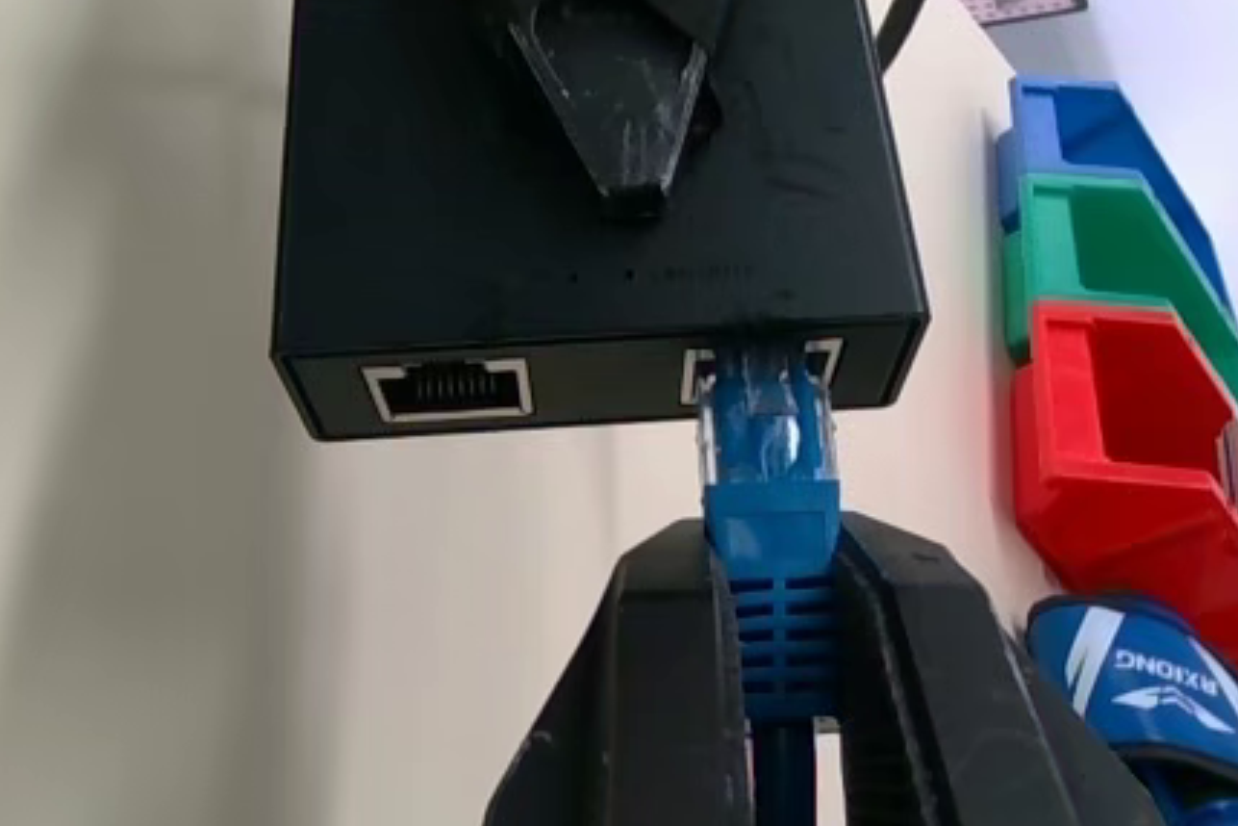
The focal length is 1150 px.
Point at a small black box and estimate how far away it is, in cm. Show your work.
Location: (460, 293)
Opposite edges: (284, 198), (898, 176)
Span in the image = √((898 − 284)² + (198 − 176)²) = 614 px
Actual span ≈ 6.0 cm
Depth = focal length × actual span ÷ span in the image = 1150 × 6.0 ÷ 614 = 11.2 cm
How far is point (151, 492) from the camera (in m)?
0.187
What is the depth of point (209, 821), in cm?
17.5
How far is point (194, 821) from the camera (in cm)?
17.3
